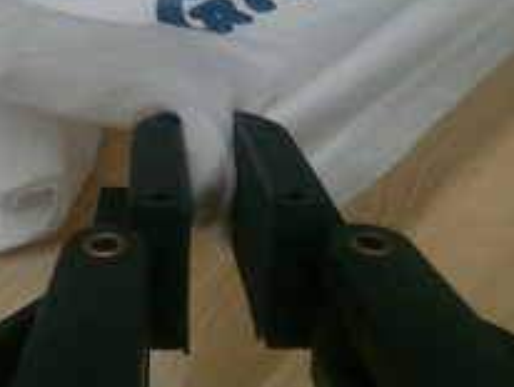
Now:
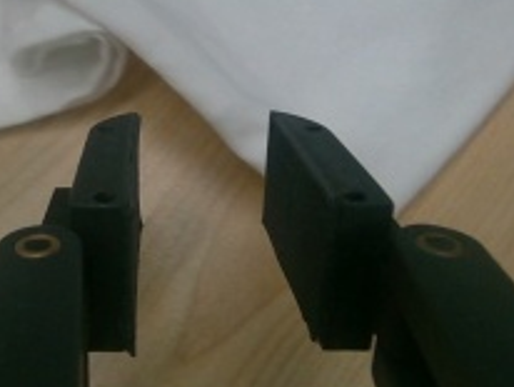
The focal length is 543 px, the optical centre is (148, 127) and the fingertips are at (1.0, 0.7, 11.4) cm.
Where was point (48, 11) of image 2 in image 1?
[23, 162]
